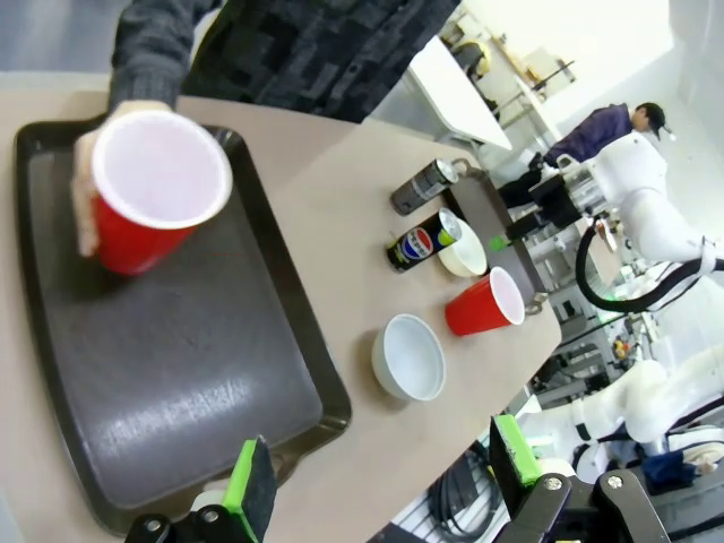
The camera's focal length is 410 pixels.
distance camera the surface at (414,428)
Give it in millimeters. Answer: 580 mm
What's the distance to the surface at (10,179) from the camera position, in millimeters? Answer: 270 mm
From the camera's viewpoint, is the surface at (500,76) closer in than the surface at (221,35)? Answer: No
